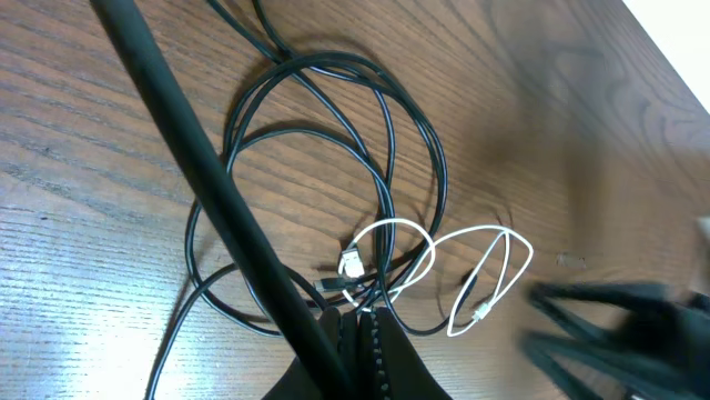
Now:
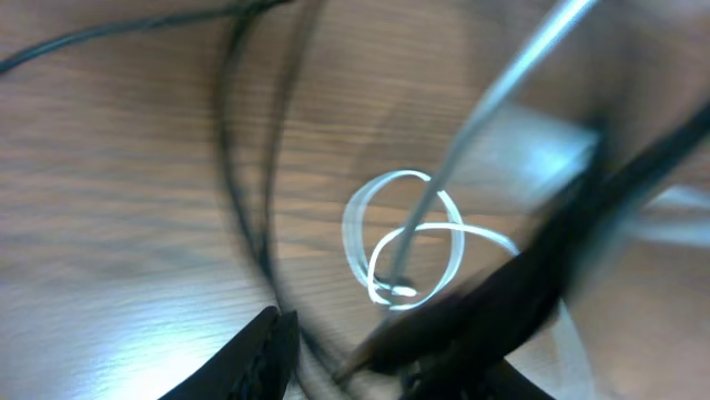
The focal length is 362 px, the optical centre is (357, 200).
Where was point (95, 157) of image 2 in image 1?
[345, 174]
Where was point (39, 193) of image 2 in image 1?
[310, 190]
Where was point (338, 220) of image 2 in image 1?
[451, 252]
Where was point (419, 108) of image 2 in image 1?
[520, 187]
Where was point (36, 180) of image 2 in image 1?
[311, 181]
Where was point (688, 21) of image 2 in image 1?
[693, 164]
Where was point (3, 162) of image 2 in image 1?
[300, 165]
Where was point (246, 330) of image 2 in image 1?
on the gripper
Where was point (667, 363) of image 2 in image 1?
out of view
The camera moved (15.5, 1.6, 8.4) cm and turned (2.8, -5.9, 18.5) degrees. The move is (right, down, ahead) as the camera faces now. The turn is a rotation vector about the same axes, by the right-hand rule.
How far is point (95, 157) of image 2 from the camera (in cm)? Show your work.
Match in image 1: (345, 174)
Lens distortion: small
With the camera's turn undone = (345, 174) rotated by (-2.8, 5.9, -18.5) degrees = (377, 191)
Shift in x = 377 - 95 = 282 px
Pixels from centre = 377 - 357 = 20 px
Depth = (focal length × move right - pixels from centre × move ahead) / shift = (362 × 15.5 - 20 × 8.4) / 282 = (5611 - 168) / 282 = 5443 / 282 = 19.3 cm
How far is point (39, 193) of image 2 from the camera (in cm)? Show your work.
Match in image 1: (310, 190)
Lens distortion: small
With the camera's turn undone = (310, 190) rotated by (-2.8, 5.9, -18.5) degrees = (349, 217)
Shift in x = 349 - 39 = 310 px
Pixels from centre = 349 - 357 = -8 px
Depth = (focal length × move right - pixels from centre × move ahead) / shift = (362 × 15.5 - (-8) × 8.4) / 310 = (5611 - (-67.2)) / 310 = 5678.2 / 310 = 18.3 cm
